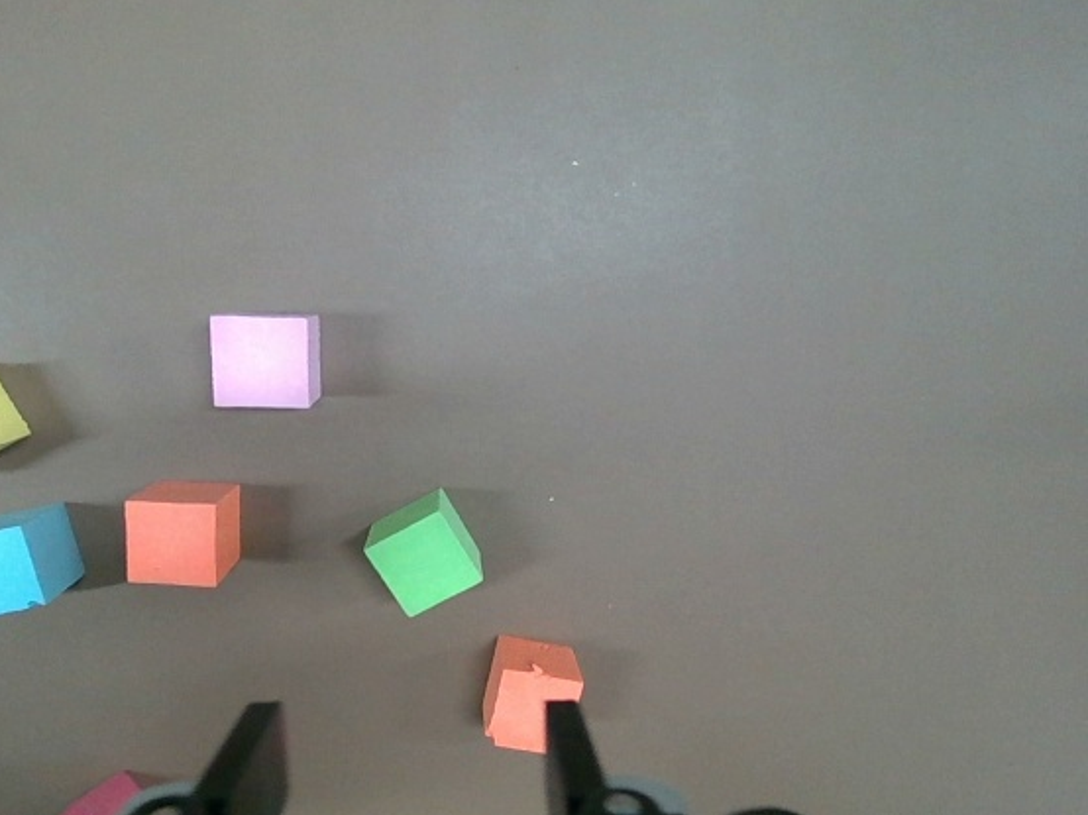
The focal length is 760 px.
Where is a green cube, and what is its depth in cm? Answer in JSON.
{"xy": [423, 550], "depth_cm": 52.1}
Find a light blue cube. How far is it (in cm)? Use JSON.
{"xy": [16, 560], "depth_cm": 51.6}
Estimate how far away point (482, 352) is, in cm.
55.2
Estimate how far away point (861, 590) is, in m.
0.596
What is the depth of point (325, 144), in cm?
52.0
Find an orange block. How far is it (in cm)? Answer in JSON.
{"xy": [181, 525], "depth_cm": 51.4}
